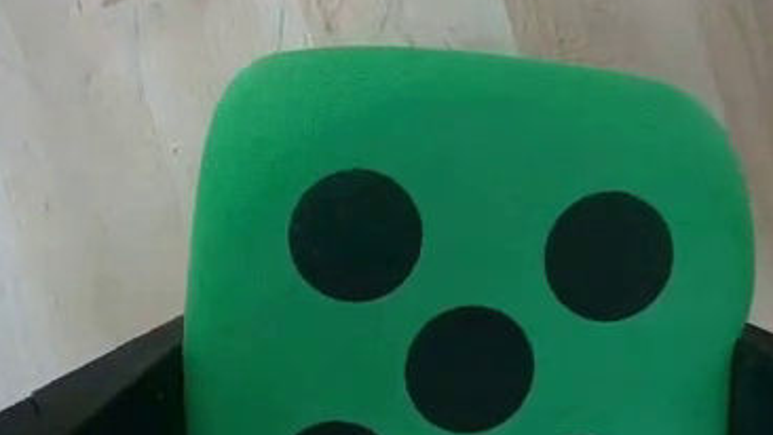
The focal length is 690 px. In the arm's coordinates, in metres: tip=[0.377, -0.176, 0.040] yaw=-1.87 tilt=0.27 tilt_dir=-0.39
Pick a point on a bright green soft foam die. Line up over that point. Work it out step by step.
Bright green soft foam die: pixel (474, 265)
Going straight down, the gripper lands at: (455, 337)
Offset right in the image ≈ 0.000 m
Offset up in the image ≈ 0.015 m
Image right, in the arm's axes = (cos(yaw), sin(yaw)) = (cos(-1.87), sin(-1.87)) = (-0.295, -0.956)
Image up, in the arm's axes = (-sin(yaw), cos(yaw)) = (0.956, -0.295)
Move = offset right · image right + offset up · image up = 0.000 · (-0.295, -0.956) + 0.015 · (0.956, -0.295) = (0.014, -0.004) m
Goal = tip + move = (0.377, -0.176) + (0.014, -0.004) = (0.391, -0.180) m
Length of the move = √(0.014² + (-0.004)²) = 0.015 m
Lined up before the move (within 0.02 m)? 0.015 < 0.02, so yes
